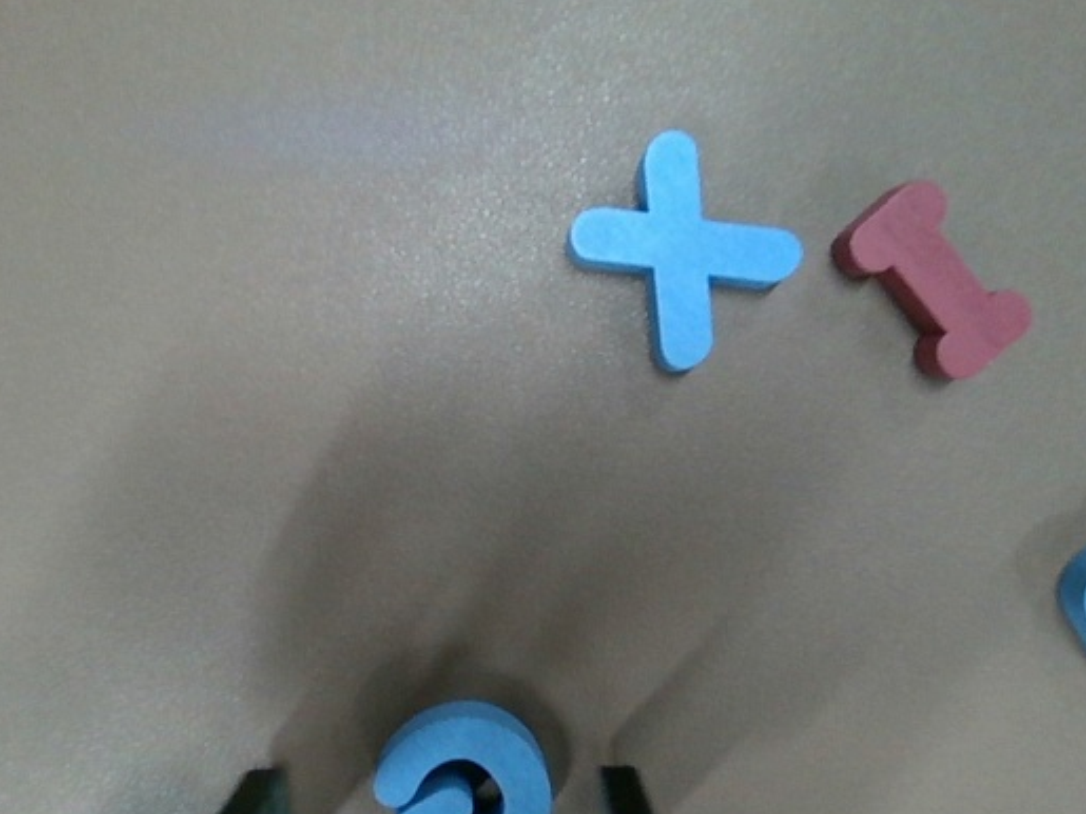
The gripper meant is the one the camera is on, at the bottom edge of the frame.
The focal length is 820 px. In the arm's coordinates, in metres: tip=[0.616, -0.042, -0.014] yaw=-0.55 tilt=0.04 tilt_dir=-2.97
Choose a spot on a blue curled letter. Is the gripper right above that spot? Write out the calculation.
Blue curled letter: at (464, 787)
Spot straight below the gripper: (441, 800)
Error right in the picture ≈ 0.005 m
Error up in the picture ≈ 0.009 m
Picture right, in the arm's axes = (cos(yaw), sin(yaw)) = (cos(-0.55), sin(-0.55)) = (0.853, -0.523)
Picture up, in the arm's axes = (-sin(yaw), cos(yaw)) = (0.523, 0.853)
Move = error right × picture right + error up × picture up = 0.005 × (0.853, -0.523) + 0.009 × (0.523, 0.853) = (0.009, 0.005) m
Target = tip + move = (0.616, -0.042) + (0.009, 0.005) = (0.625, -0.037) m
Distance to move = √(0.009² + 0.005²) = 0.010 m
Lined up (within 0.02 m)? 0.010 < 0.02, so yes
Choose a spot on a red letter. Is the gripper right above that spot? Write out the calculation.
Red letter: at (933, 279)
Spot straight below the gripper: (441, 800)
Error right in the picture ≈ 0.085 m
Error up in the picture ≈ 0.099 m
Picture right, in the arm's axes = (cos(yaw), sin(yaw)) = (cos(-0.55), sin(-0.55)) = (0.853, -0.523)
Picture up, in the arm's axes = (-sin(yaw), cos(yaw)) = (0.523, 0.853)
Move = error right × picture right + error up × picture up = 0.085 × (0.853, -0.523) + 0.099 × (0.523, 0.853) = (0.124, 0.040) m
Target = tip + move = (0.616, -0.042) + (0.124, 0.040) = (0.740, -0.002) m
Distance to move = √(0.124² + 0.040²) = 0.130 m
Lined up (within 0.02 m)? 0.130 ≥ 0.02, so no
